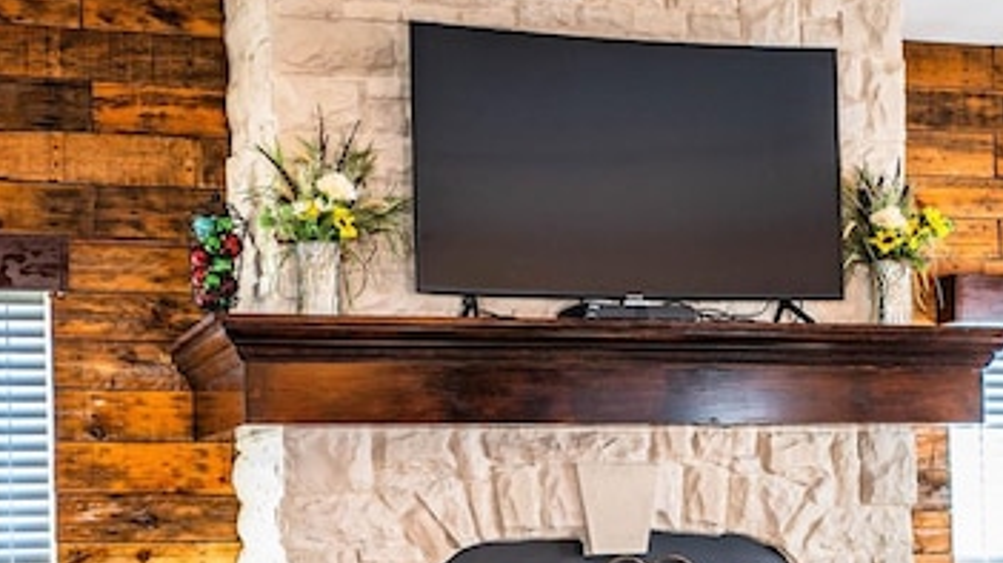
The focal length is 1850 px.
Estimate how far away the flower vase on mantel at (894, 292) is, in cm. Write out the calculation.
Opposite edges: (891, 260), (892, 324)
Actual span: about 19.9 cm
Apparent span = sqrt((892 - 891)^2 + (324 - 260)^2) = 64 px
Depth = focal length * actual span / apparent span = 1850 * 19.9 / 64 = 575.2 cm
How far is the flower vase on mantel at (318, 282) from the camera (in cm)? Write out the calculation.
Opposite edges: (318, 240), (318, 315)
Actual span: about 20.2 cm
Apparent span = 315 - 240 = 75 px
Depth = focal length * actual span / apparent span = 1850 * 20.2 / 75 = 498.3 cm
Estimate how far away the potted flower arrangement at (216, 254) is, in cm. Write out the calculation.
Opposite edges: (216, 208), (218, 313)
Actual span: about 29.3 cm
Apparent span = sqrt((218 - 216)^2 + (313 - 208)^2) = 105 px
Depth = focal length * actual span / apparent span = 1850 * 29.3 / 105 = 516.2 cm
